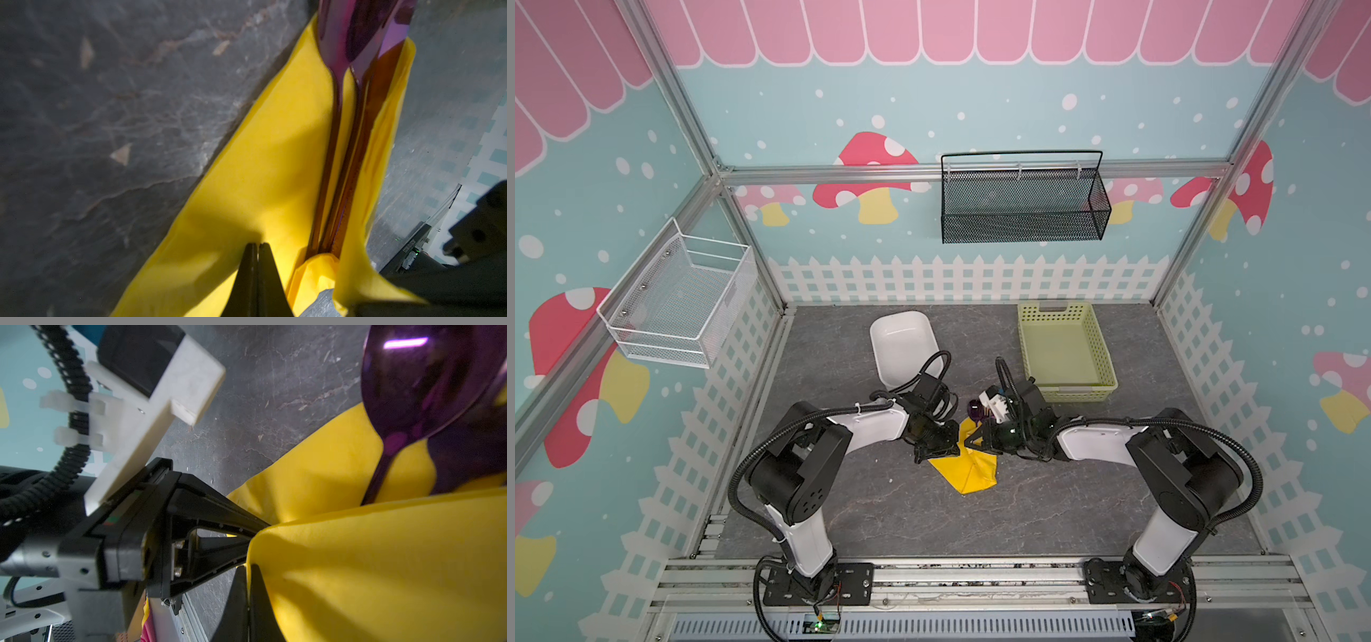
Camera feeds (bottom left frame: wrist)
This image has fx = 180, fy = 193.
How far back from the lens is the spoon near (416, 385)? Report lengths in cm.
6.9

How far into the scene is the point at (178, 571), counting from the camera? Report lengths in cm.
11.0

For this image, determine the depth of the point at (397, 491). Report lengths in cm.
7.7

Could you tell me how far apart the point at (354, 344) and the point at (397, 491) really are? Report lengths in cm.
7.0

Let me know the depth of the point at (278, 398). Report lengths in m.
0.129

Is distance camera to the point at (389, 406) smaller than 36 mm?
no

